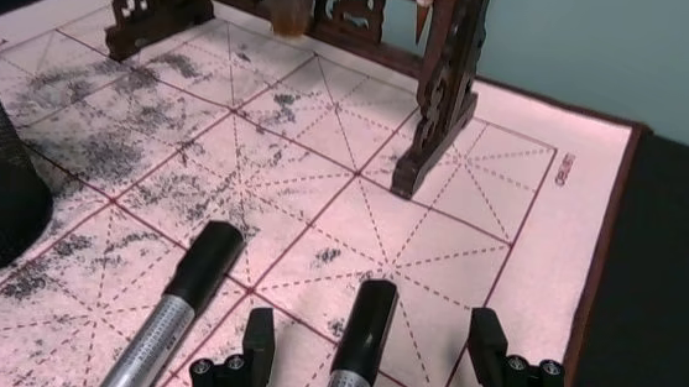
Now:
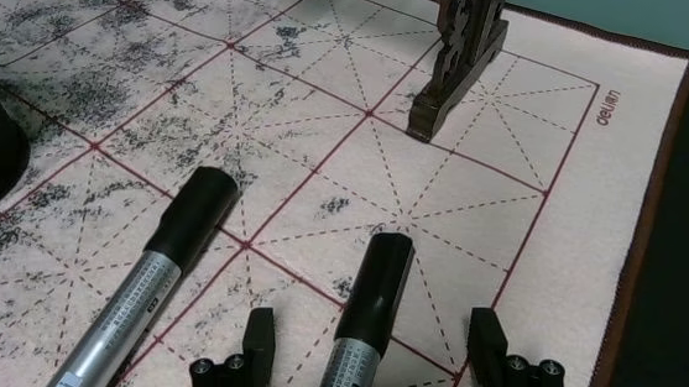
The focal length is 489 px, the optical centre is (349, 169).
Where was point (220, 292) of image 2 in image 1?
[228, 332]
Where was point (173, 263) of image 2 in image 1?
[189, 306]
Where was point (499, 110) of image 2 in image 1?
[470, 171]
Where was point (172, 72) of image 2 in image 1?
[182, 134]
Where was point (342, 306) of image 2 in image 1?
[335, 343]
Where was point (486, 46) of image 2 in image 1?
[459, 115]
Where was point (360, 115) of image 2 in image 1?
[349, 175]
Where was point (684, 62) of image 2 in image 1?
[628, 130]
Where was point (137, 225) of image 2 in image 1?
[153, 272]
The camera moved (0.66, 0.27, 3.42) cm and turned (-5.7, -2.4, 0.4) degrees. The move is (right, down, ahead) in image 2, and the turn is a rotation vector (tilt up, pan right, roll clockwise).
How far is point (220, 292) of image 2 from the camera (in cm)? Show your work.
Same point in image 1: (228, 332)
Lens distortion: small
With the camera's turn undone = (228, 332) rotated by (5.7, 2.4, -0.4) degrees = (253, 279)
Disparity in x = 253 - 220 = 33 px
Pixels from centre = 253 - 349 = -96 px
Depth = (focal length × move right - pixels from centre × move ahead) / disparity = (489 × 0.66 - (-96) × 3.42) / 33 = (322.74 - (-328.32)) / 33 = 651.06 / 33 = 19.7 cm
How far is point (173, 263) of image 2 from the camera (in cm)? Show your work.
Same point in image 1: (189, 306)
Lens distortion: small
With the camera's turn undone = (189, 306) rotated by (5.7, 2.4, -0.4) degrees = (215, 254)
Disparity in x = 215 - 173 = 42 px
Pixels from centre = 215 - 349 = -134 px
Depth = (focal length × move right - pixels from centre × move ahead) / disparity = (489 × 0.66 - (-134) × 3.42) / 42 = (322.74 - (-458.28)) / 42 = 781.02 / 42 = 18.6 cm
